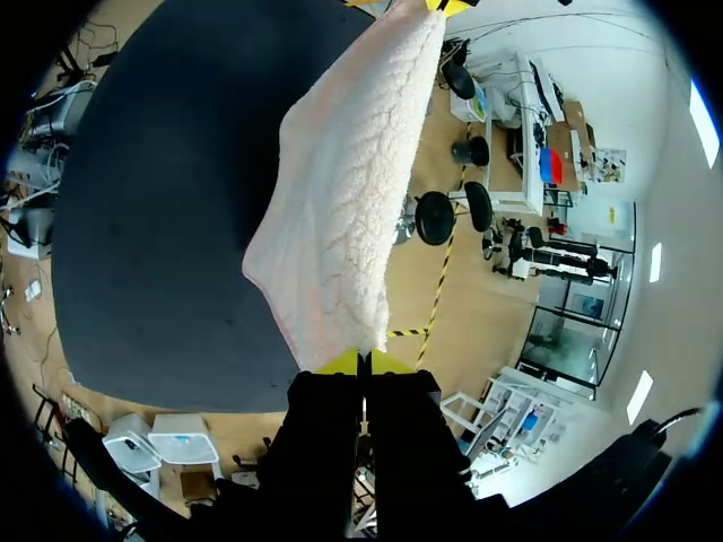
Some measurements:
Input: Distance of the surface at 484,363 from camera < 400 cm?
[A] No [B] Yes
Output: B
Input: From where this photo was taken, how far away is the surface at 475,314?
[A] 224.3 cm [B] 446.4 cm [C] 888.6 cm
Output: A
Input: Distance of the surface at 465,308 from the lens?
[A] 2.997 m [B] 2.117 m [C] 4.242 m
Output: B
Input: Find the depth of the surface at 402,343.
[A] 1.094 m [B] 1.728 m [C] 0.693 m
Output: B
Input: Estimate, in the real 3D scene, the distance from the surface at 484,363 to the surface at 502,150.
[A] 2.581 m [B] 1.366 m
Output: A
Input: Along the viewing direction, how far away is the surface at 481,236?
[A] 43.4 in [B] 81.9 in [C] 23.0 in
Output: B
